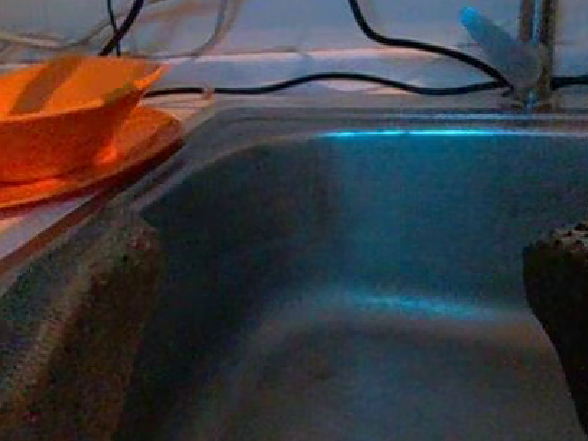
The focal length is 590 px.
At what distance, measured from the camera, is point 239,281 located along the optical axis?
0.460 metres

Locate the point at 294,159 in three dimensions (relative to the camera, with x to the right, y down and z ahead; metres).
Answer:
(0.000, -0.049, 0.462)

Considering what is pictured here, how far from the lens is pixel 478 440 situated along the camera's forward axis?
0.393 metres

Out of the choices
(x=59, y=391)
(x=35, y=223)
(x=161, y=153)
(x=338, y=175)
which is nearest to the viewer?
(x=59, y=391)

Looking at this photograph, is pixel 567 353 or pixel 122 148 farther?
pixel 122 148

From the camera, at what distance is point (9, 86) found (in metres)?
0.485

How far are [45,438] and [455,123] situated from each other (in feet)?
1.356

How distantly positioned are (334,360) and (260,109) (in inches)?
8.73

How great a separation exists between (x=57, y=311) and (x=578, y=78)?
1.590 feet

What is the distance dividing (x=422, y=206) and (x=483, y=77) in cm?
12.4

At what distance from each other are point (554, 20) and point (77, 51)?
459 millimetres

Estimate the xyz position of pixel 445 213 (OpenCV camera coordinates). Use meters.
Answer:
(0.120, -0.006, 0.454)

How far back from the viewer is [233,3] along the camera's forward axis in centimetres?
53.1

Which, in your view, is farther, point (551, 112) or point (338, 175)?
point (338, 175)

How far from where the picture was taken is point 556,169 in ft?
1.351

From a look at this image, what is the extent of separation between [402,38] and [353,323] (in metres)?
0.247

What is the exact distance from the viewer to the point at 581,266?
0.280ft

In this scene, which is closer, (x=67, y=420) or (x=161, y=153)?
(x=67, y=420)

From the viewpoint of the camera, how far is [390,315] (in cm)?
48.9

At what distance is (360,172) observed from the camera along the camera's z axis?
1.519ft

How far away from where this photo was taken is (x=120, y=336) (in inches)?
3.24

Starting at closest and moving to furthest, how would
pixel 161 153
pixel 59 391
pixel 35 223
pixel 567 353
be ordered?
pixel 59 391
pixel 567 353
pixel 35 223
pixel 161 153

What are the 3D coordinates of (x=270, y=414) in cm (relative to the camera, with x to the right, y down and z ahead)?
(-1.7, 14.2, 43.2)
